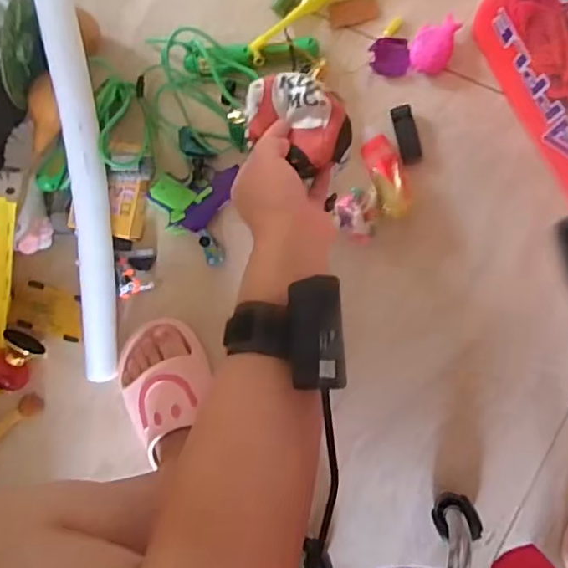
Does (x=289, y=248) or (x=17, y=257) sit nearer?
(x=289, y=248)

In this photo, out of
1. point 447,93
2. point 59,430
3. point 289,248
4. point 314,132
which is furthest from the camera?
point 59,430

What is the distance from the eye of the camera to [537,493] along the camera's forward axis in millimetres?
707

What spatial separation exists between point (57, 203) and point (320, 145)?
39.0 centimetres

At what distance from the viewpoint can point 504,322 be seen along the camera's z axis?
27.61 inches

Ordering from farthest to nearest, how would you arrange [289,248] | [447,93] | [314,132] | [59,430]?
[59,430], [447,93], [314,132], [289,248]

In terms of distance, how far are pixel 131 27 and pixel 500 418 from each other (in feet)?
2.149

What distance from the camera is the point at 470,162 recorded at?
70.6cm

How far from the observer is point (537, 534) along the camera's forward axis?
0.705 metres

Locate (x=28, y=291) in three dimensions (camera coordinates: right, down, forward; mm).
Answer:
(-315, 9, 736)

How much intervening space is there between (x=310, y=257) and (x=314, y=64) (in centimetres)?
35.1

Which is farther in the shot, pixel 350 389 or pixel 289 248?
pixel 350 389

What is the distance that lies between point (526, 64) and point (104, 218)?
0.484 metres

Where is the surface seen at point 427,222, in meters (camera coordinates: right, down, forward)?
(0.171, -0.073, 0.714)

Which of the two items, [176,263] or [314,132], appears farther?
[176,263]

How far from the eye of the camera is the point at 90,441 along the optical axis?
30.62 inches

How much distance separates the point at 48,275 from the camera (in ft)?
2.467

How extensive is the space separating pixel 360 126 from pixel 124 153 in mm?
284

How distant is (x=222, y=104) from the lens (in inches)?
28.03

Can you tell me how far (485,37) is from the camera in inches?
26.96

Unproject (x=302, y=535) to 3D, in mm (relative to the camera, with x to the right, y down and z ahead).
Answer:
(12, 161, 381)

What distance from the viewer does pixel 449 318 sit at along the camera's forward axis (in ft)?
2.311

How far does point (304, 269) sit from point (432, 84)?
1.279 feet
